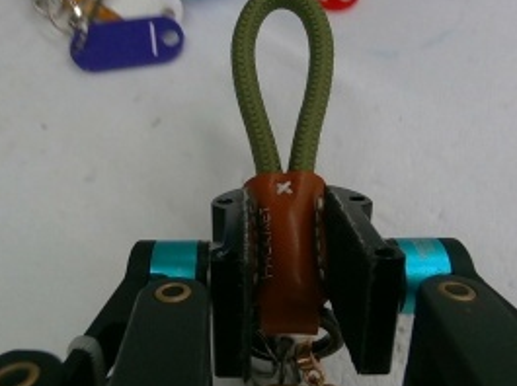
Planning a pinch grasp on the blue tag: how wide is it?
About 1.9 cm
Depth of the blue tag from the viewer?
About 17.5 cm
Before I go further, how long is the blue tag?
About 4.7 cm
